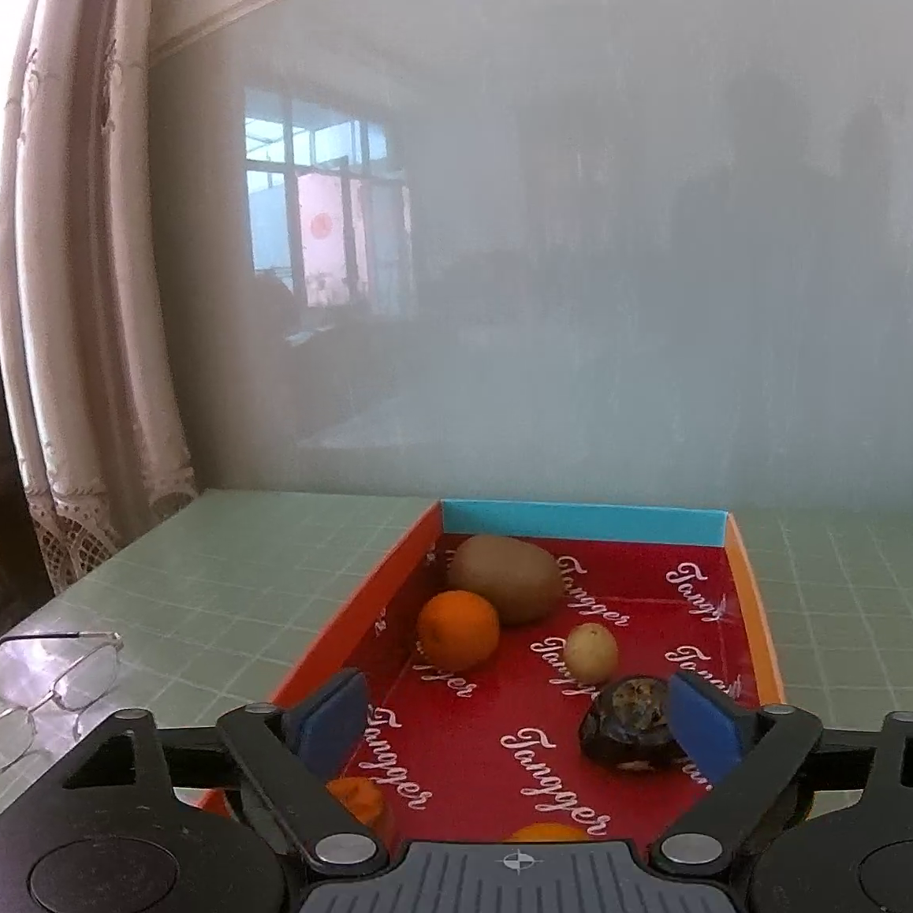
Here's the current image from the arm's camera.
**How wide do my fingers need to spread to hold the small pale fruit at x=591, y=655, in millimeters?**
approximately 25 millimeters

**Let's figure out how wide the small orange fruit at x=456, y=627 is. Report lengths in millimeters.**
approximately 39 millimeters

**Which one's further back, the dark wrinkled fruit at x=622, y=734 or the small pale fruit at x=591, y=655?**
the small pale fruit

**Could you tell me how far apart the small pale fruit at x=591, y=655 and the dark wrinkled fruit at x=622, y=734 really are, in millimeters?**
approximately 54 millimeters

